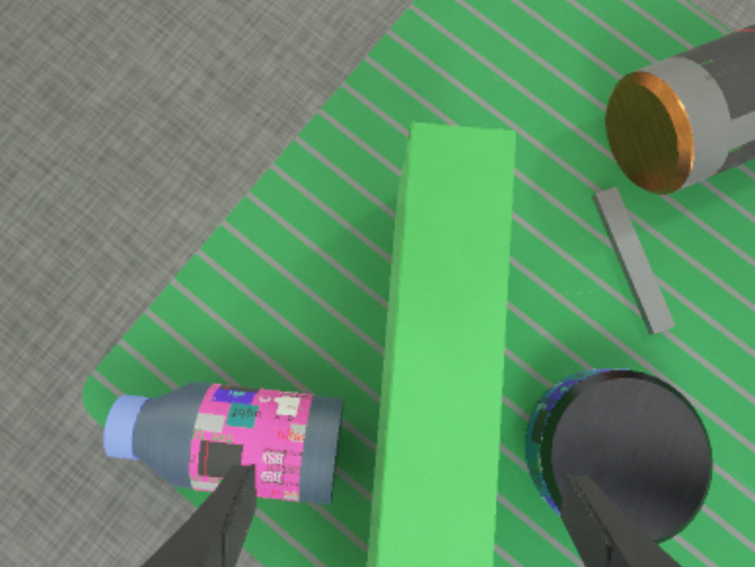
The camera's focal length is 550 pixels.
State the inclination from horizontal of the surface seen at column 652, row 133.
90 deg
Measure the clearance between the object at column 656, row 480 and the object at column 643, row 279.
3 centimeters
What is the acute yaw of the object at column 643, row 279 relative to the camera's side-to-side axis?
70 deg
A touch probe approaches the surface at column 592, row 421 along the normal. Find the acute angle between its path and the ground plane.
90 deg
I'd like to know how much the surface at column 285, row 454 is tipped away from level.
2 deg
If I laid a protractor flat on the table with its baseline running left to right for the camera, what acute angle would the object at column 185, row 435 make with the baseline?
6 deg
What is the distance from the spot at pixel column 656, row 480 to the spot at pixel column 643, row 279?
11 centimeters
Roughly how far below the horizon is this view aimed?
82 deg
